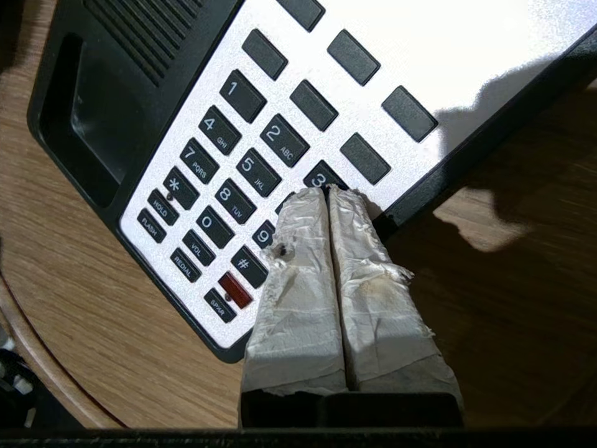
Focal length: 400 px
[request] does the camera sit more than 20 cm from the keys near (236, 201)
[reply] No
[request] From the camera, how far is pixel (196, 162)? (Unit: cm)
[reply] It's 13.6 cm away.
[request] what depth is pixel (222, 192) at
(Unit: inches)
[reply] Around 5.3 in.
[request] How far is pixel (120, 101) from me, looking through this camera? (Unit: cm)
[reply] Its depth is about 15.4 cm.
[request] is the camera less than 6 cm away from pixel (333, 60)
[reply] No
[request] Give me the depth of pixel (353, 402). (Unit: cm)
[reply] Pixel (353, 402) sits about 6.5 cm away.
